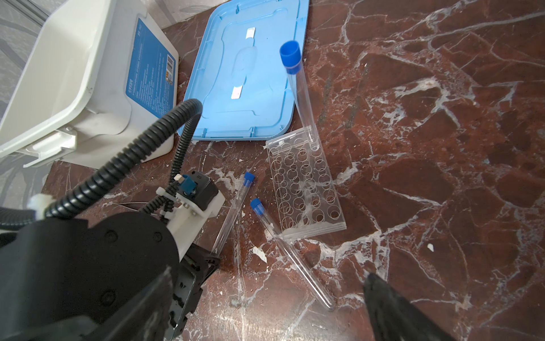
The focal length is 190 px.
If I slice the image with a vertical cut through the gripper, which piece, left or right, would contain the lid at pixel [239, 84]? left
Suppose the image is mirrored top-to-bottom; is the tube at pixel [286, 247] then positioned higher in it than the lid? yes
